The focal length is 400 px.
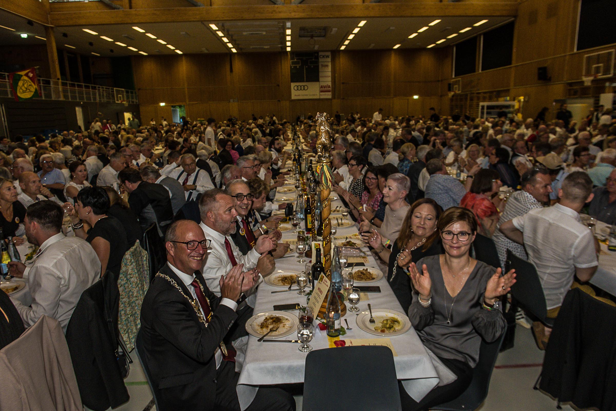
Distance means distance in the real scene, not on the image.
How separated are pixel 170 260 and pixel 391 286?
1650 mm

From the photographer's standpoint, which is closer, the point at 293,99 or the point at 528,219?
the point at 528,219

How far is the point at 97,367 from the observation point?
2525 millimetres

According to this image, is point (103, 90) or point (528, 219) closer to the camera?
point (528, 219)

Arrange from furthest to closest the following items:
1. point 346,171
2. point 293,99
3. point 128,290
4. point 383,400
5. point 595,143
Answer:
1. point 293,99
2. point 595,143
3. point 346,171
4. point 128,290
5. point 383,400

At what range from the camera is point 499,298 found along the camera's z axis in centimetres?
233

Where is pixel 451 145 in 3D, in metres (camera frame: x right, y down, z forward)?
(3.19, -1.34, 8.77)

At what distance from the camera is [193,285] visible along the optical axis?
89.9 inches

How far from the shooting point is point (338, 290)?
8.17 ft

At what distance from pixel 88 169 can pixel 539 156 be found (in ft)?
25.8

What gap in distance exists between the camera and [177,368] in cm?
196

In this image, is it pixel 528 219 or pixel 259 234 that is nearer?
pixel 528 219

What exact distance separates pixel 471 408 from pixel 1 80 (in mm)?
19702

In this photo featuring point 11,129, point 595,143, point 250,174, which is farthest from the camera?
point 11,129

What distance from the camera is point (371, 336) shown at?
2.14 metres

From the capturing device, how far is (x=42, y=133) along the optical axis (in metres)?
18.2

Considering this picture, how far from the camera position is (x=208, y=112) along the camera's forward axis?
26.3 metres

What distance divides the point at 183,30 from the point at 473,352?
61.3 feet

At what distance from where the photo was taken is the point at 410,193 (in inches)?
260

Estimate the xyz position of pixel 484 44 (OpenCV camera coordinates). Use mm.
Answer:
(9122, -8325, 20484)

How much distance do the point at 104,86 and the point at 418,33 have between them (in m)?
19.4

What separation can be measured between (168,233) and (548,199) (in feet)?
15.7

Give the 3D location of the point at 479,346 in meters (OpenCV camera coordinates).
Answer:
(0.99, 0.81, 2.27)
